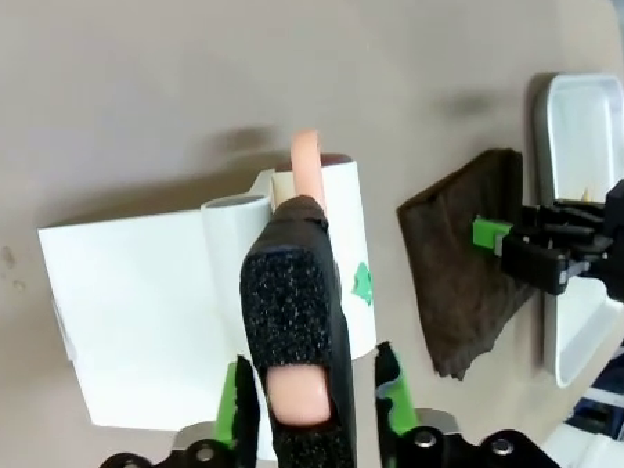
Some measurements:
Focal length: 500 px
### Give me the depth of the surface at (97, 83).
The camera's distance to the surface at (97, 83) comes out to 0.177 meters.

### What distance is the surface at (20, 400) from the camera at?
The surface at (20, 400) has a depth from the camera of 0.172 meters.

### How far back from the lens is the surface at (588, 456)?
The surface at (588, 456) sits 0.748 meters from the camera.

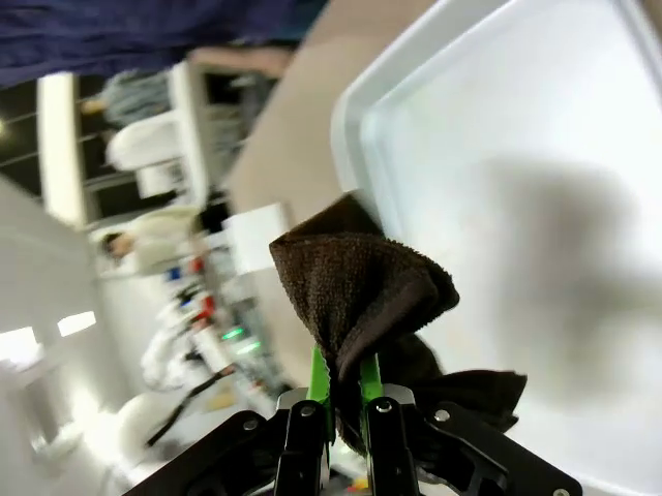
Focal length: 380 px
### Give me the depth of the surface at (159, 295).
The camera's distance to the surface at (159, 295) comes out to 4.931 meters.

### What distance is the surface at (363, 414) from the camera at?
The surface at (363, 414) has a depth from the camera of 0.101 meters.

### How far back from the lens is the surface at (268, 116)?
The surface at (268, 116) sits 0.602 meters from the camera.

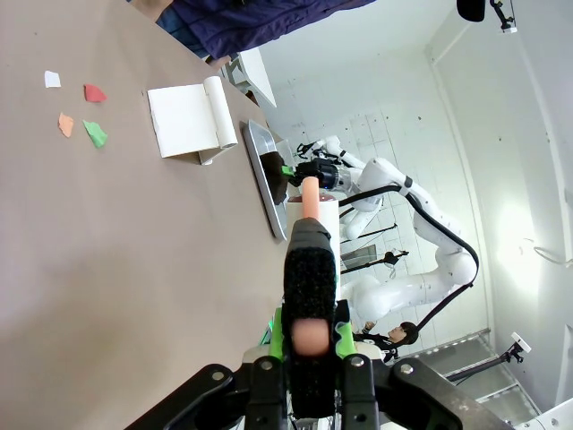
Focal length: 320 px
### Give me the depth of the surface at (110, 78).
The camera's distance to the surface at (110, 78) comes out to 0.350 meters.

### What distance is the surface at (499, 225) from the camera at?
The surface at (499, 225) has a depth from the camera of 3.449 meters.

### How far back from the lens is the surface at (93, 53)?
The surface at (93, 53) sits 0.320 meters from the camera.

